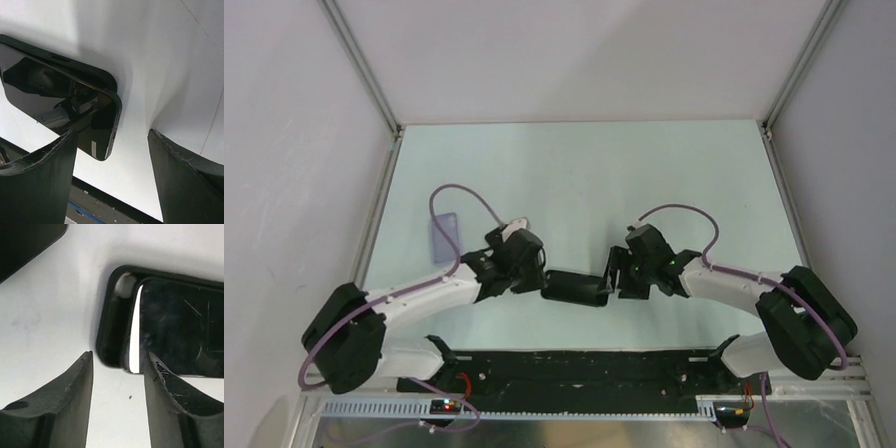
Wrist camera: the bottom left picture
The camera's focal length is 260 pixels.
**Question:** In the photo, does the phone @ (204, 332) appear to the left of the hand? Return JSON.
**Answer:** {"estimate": false}

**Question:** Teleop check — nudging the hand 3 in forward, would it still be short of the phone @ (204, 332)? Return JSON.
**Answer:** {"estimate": false}

